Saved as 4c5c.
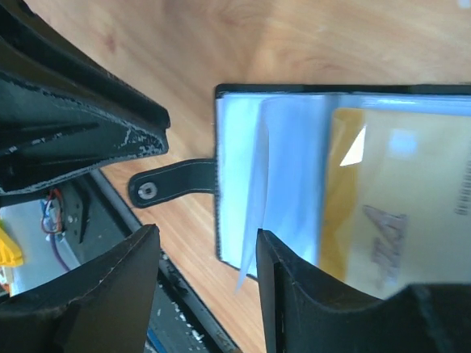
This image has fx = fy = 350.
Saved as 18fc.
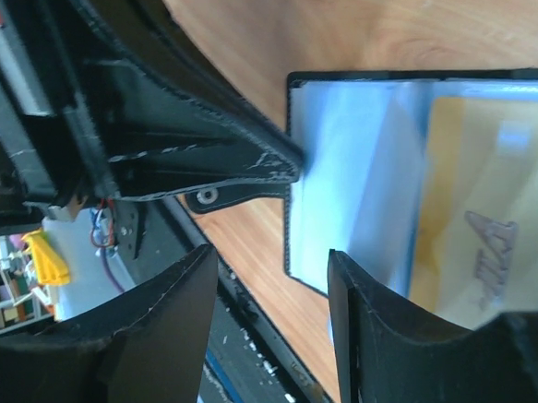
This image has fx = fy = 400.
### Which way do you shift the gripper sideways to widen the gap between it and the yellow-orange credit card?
Left

